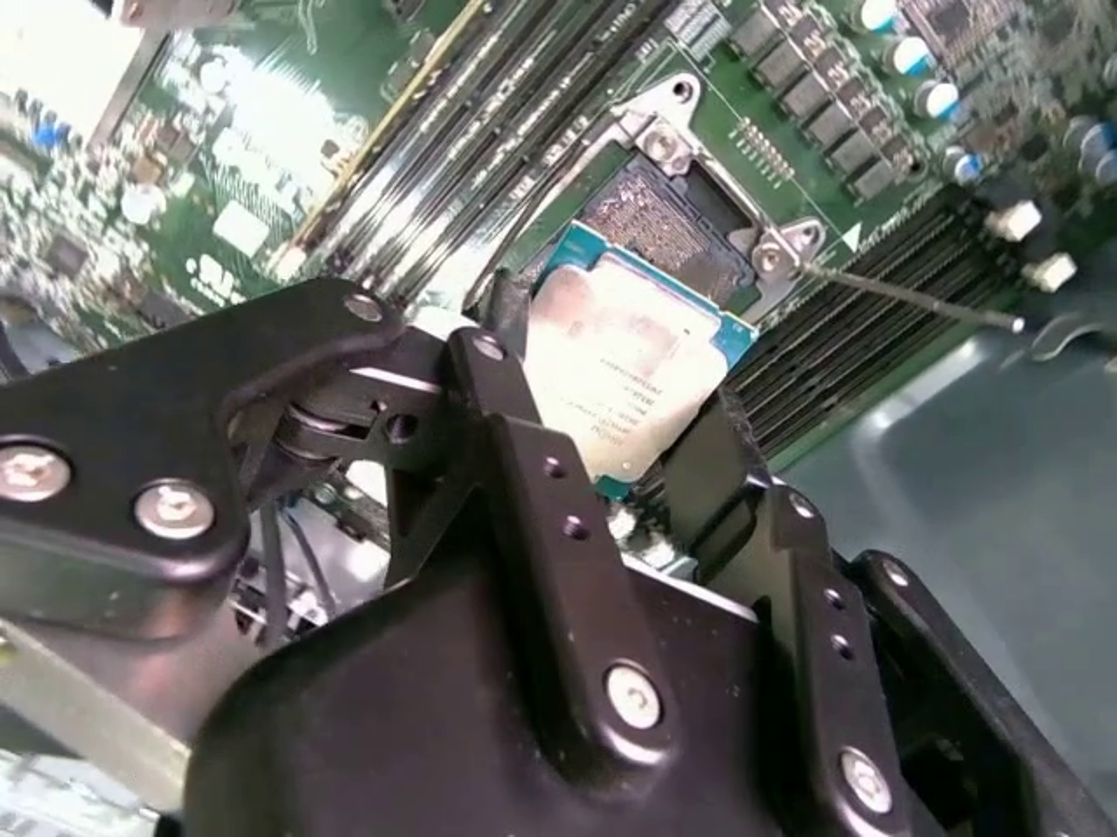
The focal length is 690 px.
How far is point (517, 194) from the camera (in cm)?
19.8
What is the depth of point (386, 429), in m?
0.108
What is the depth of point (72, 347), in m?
0.233
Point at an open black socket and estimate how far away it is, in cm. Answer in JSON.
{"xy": [672, 213], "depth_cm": 19.8}
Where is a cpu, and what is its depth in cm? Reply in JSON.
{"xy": [615, 370], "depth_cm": 14.8}
